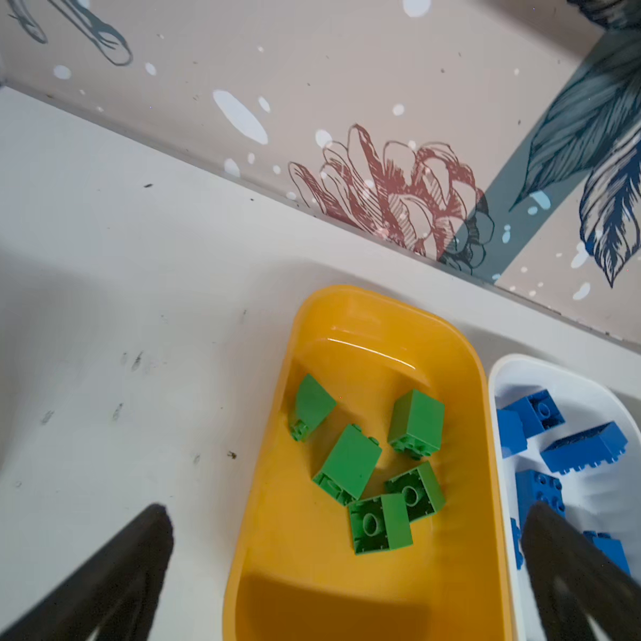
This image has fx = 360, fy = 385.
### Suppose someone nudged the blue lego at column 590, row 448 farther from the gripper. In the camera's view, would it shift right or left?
Right.

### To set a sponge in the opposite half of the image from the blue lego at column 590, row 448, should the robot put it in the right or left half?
Left.

